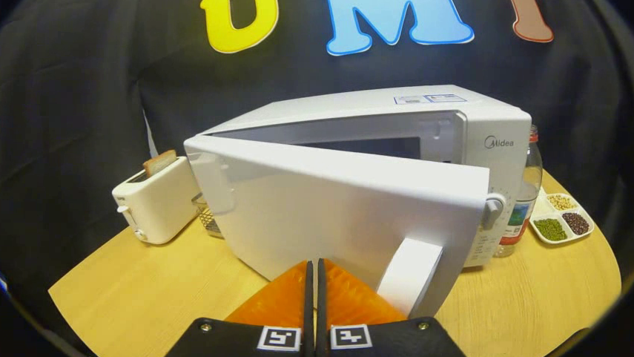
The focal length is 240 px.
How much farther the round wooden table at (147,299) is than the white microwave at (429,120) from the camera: 9.6 cm.
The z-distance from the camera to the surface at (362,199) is 12.4 cm.
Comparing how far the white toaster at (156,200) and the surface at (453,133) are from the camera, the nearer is the surface at (453,133).
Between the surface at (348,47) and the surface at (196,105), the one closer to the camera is the surface at (348,47).
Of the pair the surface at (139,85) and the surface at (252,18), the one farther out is the surface at (139,85).
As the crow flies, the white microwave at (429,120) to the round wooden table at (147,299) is 51.4 cm.
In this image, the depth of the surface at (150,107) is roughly 79.4 cm.
